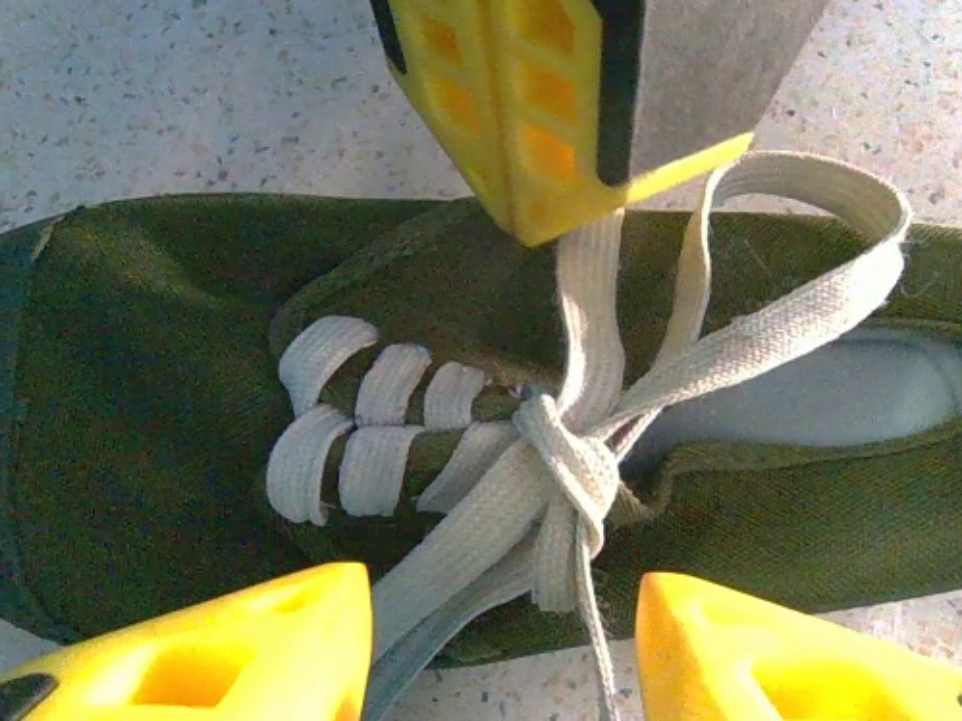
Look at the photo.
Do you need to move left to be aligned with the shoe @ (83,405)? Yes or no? Yes
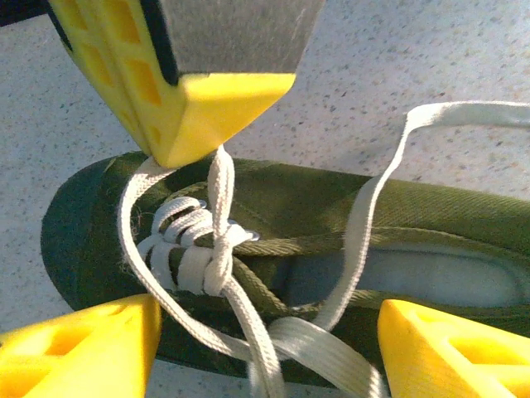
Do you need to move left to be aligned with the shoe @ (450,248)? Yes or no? No
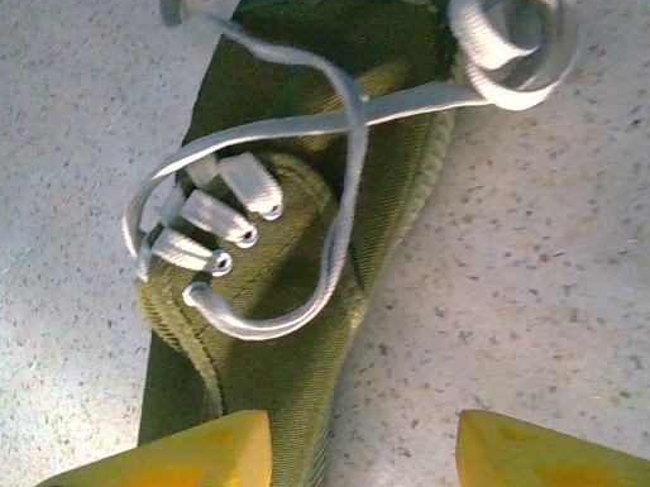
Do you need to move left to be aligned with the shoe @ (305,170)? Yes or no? Yes
